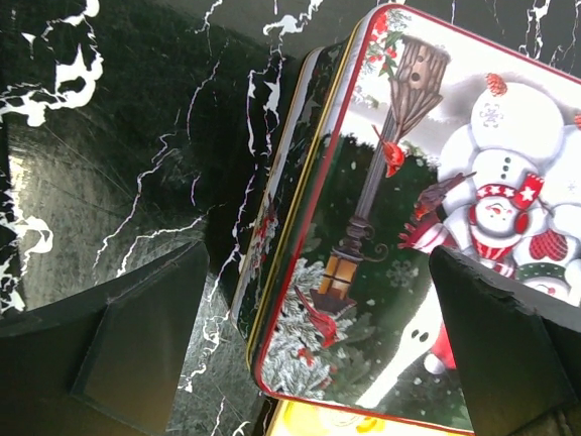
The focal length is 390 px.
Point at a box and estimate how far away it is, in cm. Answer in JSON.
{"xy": [429, 137], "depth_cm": 15.5}
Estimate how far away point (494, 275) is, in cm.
11.5
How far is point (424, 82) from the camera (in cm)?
15.3
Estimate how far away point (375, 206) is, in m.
0.152
